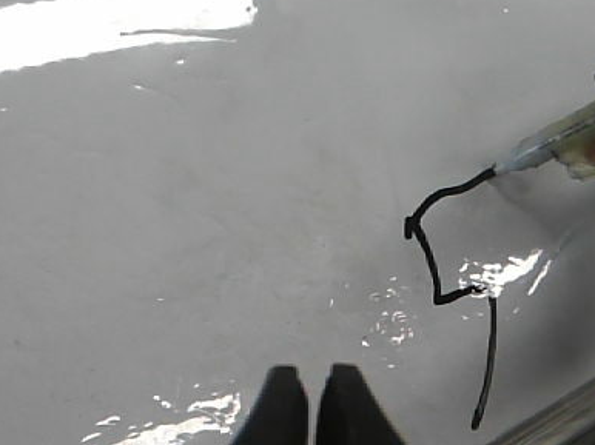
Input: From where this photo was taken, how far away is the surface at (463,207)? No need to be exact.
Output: 15 in
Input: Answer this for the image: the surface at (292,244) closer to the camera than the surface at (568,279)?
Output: yes
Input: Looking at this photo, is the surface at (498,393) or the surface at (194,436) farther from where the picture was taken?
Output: the surface at (498,393)
